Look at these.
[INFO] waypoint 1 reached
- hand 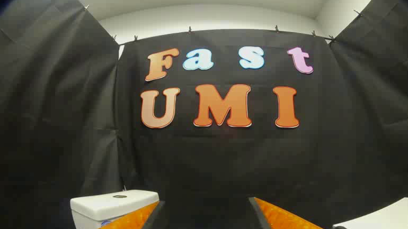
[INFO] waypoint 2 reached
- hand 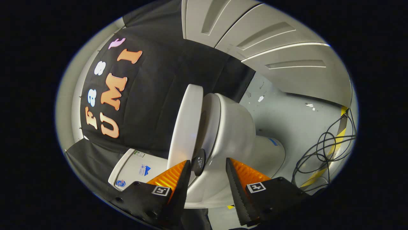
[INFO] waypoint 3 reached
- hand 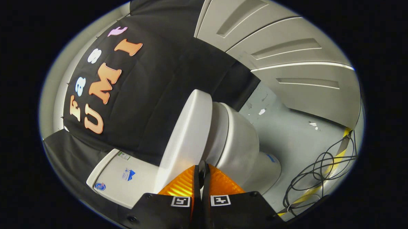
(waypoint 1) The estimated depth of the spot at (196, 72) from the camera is 1.34 metres.
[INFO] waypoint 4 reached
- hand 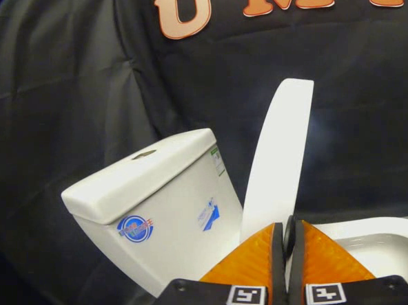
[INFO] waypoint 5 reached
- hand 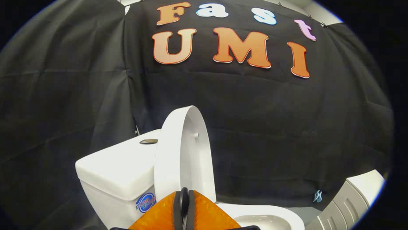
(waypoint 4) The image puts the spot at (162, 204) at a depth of 0.36 metres.
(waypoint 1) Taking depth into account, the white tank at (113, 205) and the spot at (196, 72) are 1.19 metres apart.
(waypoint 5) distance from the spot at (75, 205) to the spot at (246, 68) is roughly 1.58 metres
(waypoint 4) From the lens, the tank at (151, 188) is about 0.34 metres away.
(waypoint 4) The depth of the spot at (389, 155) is 0.75 metres.
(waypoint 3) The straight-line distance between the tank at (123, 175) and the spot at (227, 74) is 1.09 metres.
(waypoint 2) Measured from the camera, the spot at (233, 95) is 0.97 metres away.
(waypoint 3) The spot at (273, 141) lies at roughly 0.50 metres from the camera.
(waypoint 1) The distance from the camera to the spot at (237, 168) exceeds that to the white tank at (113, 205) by 0.67 metres.
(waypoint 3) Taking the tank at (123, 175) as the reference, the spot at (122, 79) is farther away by 0.45 metres.
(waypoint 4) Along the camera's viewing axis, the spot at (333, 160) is 0.89 metres out.
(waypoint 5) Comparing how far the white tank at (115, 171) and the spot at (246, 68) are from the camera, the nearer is the white tank at (115, 171).
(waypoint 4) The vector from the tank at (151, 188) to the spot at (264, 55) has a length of 0.79 metres.
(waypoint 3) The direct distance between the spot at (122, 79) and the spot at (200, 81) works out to 0.72 metres.
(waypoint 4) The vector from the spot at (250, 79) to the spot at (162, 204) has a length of 0.77 metres.
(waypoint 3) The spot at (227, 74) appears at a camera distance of 0.91 metres.
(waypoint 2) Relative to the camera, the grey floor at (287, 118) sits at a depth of 0.43 metres.
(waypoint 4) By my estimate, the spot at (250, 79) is 0.91 metres from the camera.
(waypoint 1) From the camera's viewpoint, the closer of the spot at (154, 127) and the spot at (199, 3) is the spot at (154, 127).
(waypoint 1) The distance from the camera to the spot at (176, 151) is 1.16 metres.
